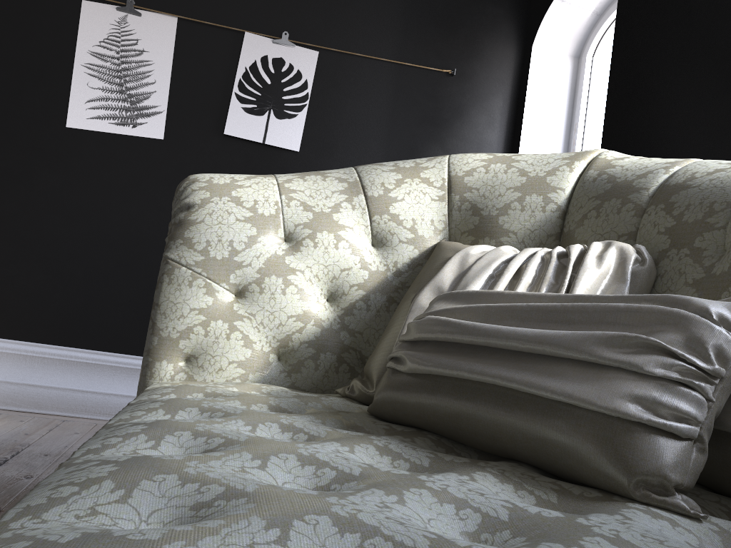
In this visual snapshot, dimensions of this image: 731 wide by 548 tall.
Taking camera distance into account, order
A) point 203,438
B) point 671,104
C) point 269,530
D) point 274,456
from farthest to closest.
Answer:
point 671,104, point 203,438, point 274,456, point 269,530

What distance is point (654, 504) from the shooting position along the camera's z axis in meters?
0.60

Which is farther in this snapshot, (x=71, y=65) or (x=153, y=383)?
(x=71, y=65)

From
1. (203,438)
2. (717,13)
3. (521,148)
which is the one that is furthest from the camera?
(521,148)

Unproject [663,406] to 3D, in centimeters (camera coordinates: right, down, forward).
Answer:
(30, 12, 64)

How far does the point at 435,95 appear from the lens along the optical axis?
3614 mm

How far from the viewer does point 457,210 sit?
1.57 metres

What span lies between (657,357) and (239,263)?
1.01 meters

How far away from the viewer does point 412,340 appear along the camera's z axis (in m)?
0.97

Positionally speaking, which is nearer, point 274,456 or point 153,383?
point 274,456

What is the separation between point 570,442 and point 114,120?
10.2 ft

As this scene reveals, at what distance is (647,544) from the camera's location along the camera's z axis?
0.47 m

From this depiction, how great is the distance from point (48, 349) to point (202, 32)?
180cm

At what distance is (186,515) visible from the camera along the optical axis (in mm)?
446

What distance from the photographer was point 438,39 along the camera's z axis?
3634 millimetres

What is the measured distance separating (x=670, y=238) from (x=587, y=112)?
2676 millimetres

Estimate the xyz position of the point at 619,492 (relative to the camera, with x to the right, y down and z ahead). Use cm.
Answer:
(25, 20, 63)

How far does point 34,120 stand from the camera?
3.12 m

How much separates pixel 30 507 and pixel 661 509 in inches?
21.3

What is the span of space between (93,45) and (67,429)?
1.90 metres

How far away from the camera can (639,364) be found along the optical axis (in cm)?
66

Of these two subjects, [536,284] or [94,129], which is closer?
[536,284]

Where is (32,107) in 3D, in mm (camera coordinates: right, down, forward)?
(-1641, -884, 3119)
